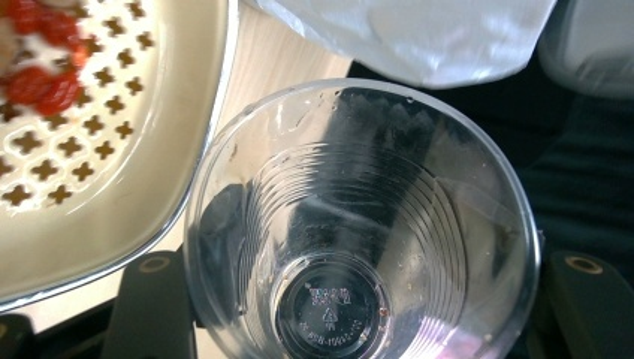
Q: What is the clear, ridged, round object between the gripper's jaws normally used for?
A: It is a cup, normally used for holding drinks.
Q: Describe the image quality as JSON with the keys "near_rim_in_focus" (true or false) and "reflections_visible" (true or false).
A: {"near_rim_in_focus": true, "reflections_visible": true}
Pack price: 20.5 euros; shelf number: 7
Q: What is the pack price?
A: 20.5 euros
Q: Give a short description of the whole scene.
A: A clear plastic cup is seen from above, between two dark gripper jaws. To its left is a cream-coloured container with cross-shaped holes and some red pieces in it, resting on a pale wood-like surface. A shiny, whitish sheet of plastic-like material is at the top, and the right side is mostly dark.
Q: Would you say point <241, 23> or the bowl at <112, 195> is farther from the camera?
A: The farther one is point <241, 23>.
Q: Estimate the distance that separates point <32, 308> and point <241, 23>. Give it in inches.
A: I'd say 11 inches.
